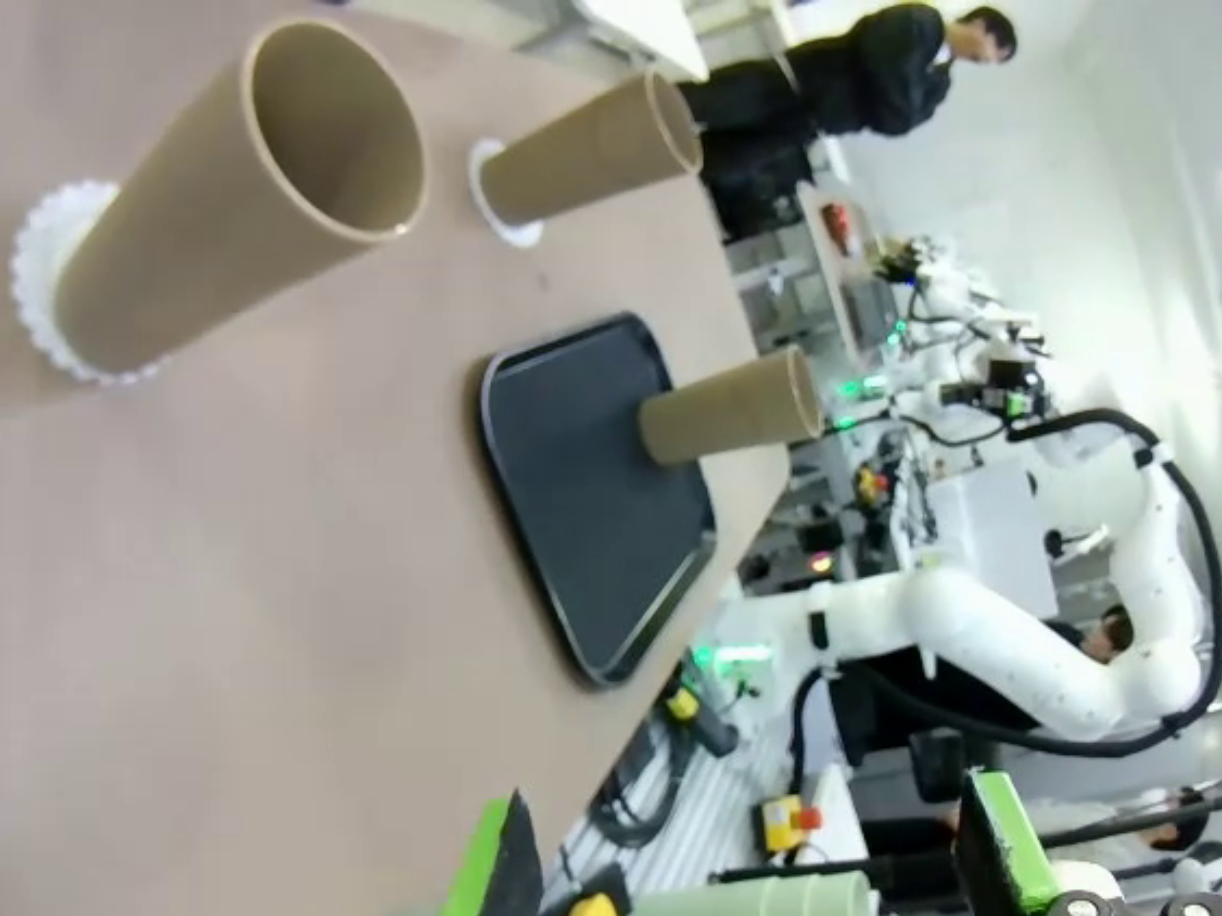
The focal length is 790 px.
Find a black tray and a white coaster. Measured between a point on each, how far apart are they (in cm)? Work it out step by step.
Black tray: pixel (615, 530), depth ~ 66.5 cm
White coaster: pixel (524, 237), depth ~ 61.6 cm
Gap in the image plane ~ 25.4 cm
Depth gap = 66.5 - 61.6 = 4.9 cm
Total distance = sqrt(gap in the image plane**2 + depth gap**2) = sqrt(25.4**2 + 4.9**2) = 25.9 cm
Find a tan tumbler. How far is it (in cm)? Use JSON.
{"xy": [268, 205], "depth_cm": 19.1}
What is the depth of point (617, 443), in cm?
69.8
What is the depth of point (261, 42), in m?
0.183
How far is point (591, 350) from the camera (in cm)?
68.9
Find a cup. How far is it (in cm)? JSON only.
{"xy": [634, 140], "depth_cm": 51.6}
